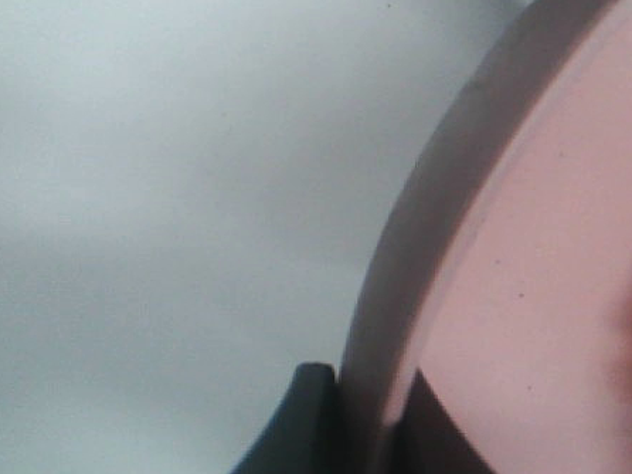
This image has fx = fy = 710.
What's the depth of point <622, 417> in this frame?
15.7 centimetres.
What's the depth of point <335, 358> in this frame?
28.3 centimetres.
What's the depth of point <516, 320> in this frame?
13.5 centimetres.
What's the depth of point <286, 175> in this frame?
23.8 centimetres.
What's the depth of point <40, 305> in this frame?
21.1 centimetres.
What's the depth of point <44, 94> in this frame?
18.9 centimetres.
